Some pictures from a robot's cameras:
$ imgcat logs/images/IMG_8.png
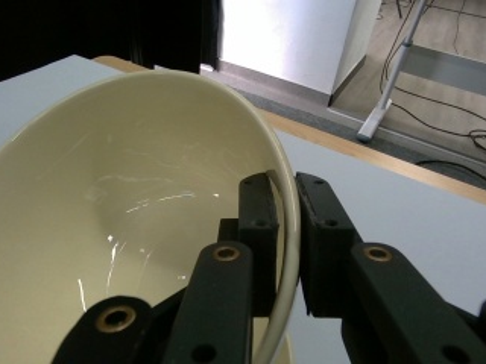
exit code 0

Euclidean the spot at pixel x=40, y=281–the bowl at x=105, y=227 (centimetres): 3.7
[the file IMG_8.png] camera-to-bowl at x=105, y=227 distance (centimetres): 17.3
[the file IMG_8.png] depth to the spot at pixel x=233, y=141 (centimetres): 13.9
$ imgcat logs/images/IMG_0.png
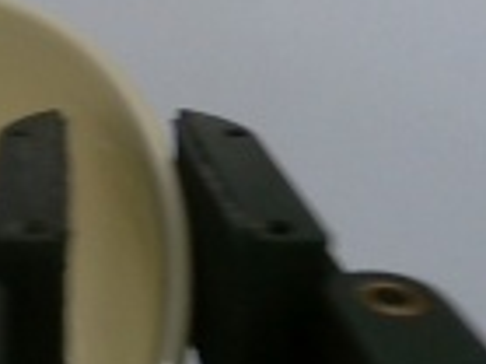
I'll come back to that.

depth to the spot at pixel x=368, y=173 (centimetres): 30.8
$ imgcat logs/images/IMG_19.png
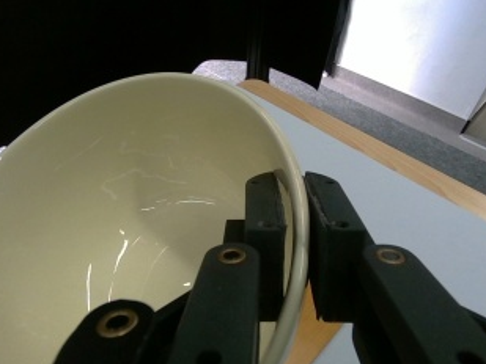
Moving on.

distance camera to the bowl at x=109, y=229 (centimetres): 18.3
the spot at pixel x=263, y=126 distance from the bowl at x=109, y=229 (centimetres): 11.1
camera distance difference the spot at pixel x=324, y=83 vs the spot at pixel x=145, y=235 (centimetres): 178.6
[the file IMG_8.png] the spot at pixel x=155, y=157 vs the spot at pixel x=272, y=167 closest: spot at pixel x=272, y=167
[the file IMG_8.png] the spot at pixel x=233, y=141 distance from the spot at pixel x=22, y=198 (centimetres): 9.6
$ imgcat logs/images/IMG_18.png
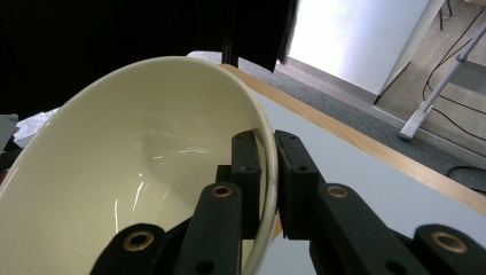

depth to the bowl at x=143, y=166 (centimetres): 17.2
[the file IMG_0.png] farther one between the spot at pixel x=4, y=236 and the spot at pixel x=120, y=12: spot at pixel x=120, y=12
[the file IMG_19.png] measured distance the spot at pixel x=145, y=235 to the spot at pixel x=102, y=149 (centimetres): 5.0
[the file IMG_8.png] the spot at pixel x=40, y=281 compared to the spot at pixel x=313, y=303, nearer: spot at pixel x=313, y=303
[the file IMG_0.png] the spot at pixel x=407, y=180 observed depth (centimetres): 31.3
